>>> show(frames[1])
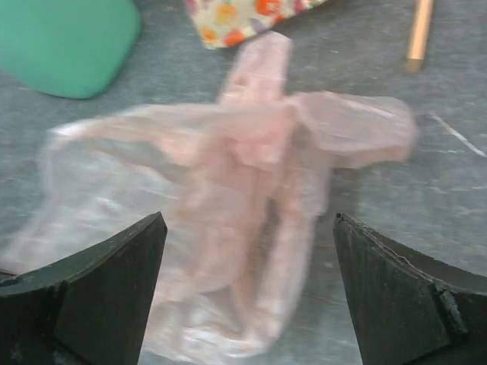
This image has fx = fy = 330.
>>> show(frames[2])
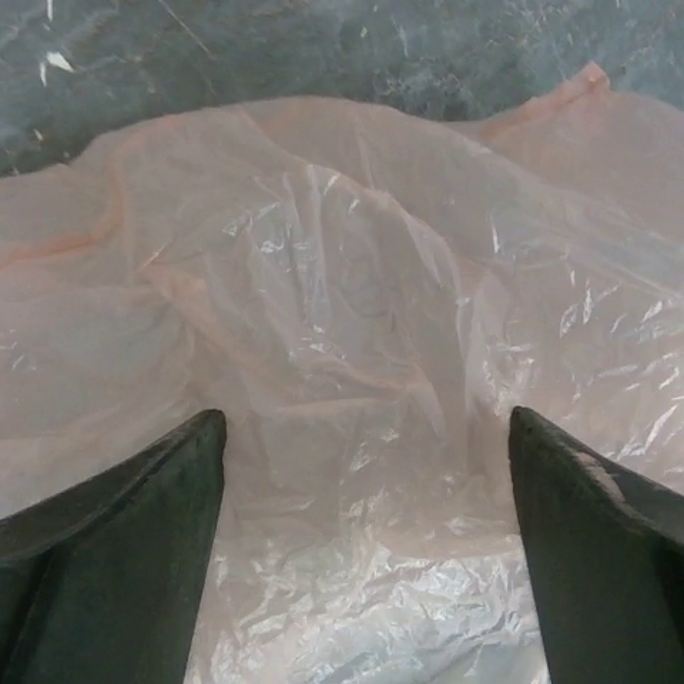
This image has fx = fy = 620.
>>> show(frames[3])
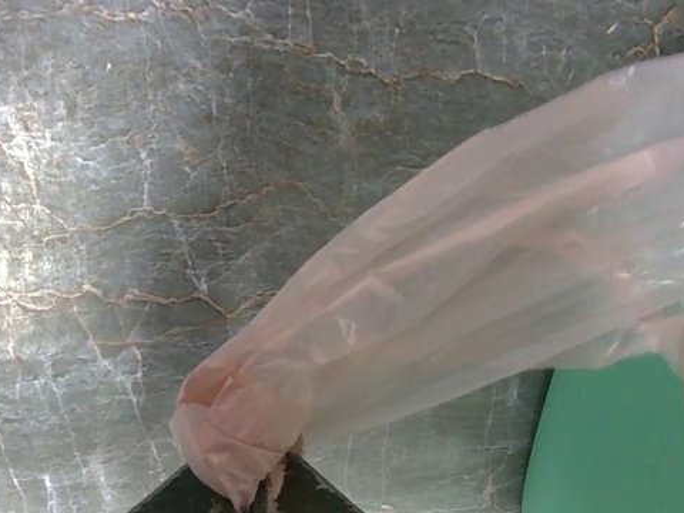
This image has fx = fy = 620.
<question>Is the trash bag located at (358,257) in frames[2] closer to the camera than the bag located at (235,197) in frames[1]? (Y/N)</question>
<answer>Y</answer>
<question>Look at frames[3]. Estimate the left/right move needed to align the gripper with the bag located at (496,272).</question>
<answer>right 5.9 cm</answer>
